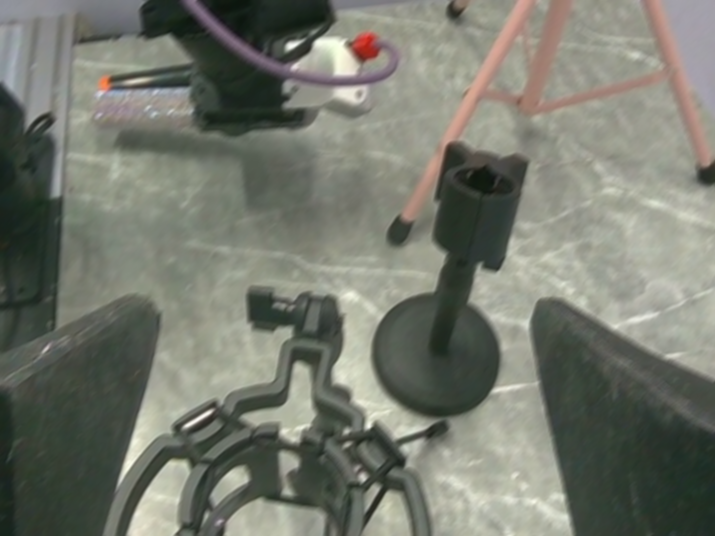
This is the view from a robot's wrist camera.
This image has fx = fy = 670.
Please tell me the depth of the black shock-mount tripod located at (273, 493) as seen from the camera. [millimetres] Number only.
229
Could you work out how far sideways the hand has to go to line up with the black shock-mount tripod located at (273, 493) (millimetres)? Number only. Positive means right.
-26
